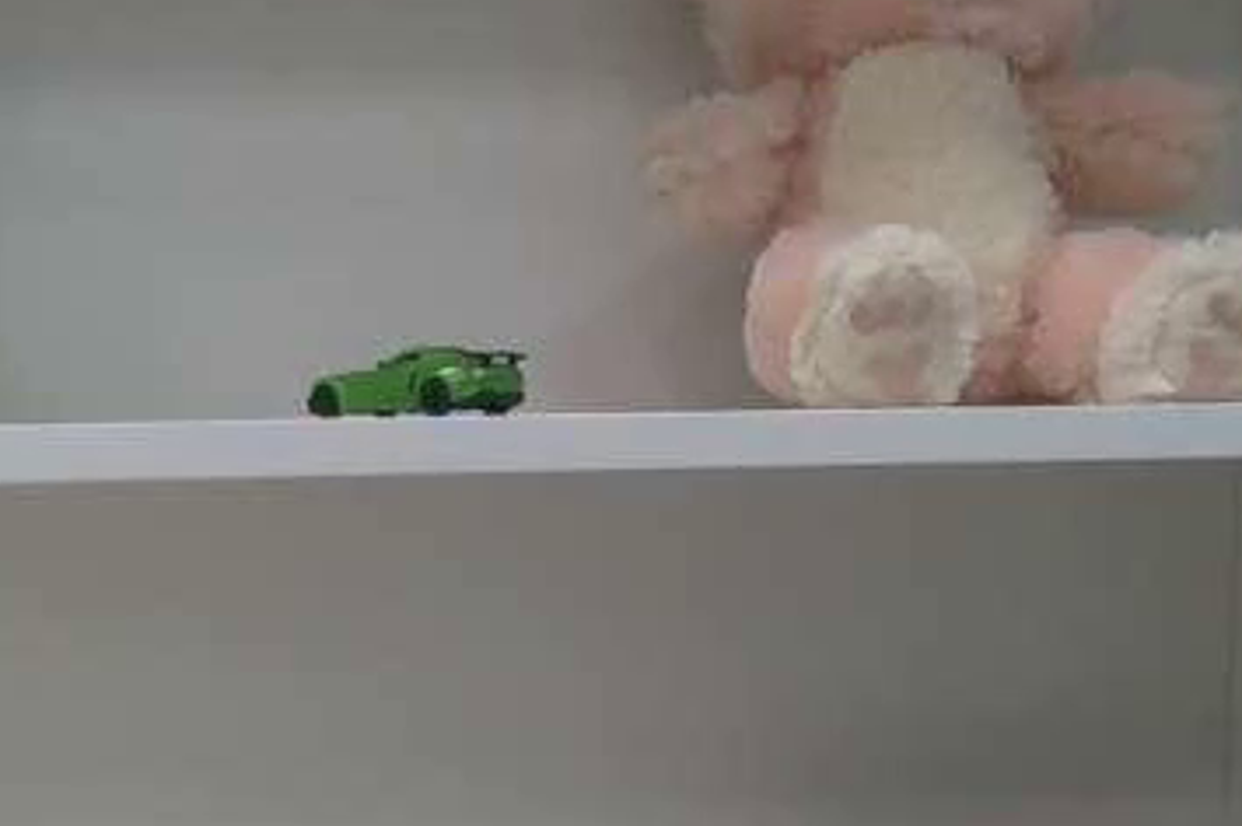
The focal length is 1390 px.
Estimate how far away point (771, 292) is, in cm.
50.3
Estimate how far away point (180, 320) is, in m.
0.660
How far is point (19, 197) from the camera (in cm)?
64.9
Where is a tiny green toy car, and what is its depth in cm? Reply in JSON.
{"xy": [435, 376], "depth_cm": 46.6}
